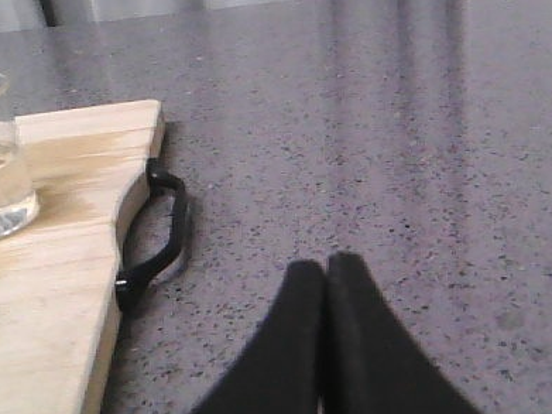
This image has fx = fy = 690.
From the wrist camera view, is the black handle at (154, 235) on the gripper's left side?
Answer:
yes
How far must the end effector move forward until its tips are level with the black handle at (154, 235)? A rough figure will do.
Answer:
About 18 cm, forward only.
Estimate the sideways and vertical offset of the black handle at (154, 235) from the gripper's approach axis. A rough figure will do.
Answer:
It's 8 cm to the left and 9 cm down.
